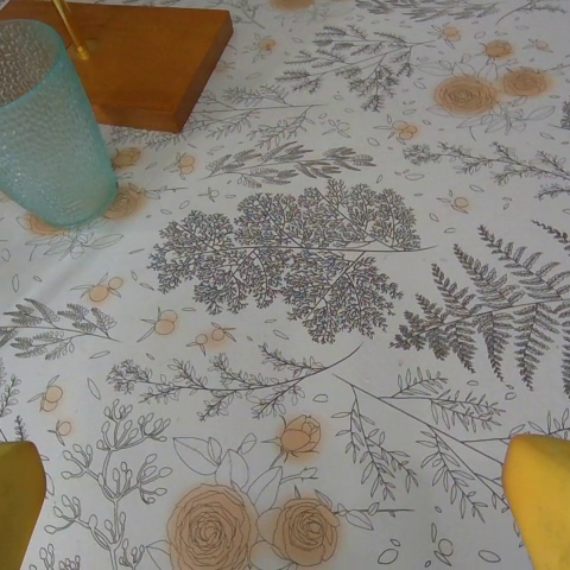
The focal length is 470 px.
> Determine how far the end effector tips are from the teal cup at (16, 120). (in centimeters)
20.0 cm
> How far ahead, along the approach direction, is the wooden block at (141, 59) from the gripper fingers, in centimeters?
31.6 cm
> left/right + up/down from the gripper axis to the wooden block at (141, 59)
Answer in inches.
3.7 in to the left, 3.1 in up
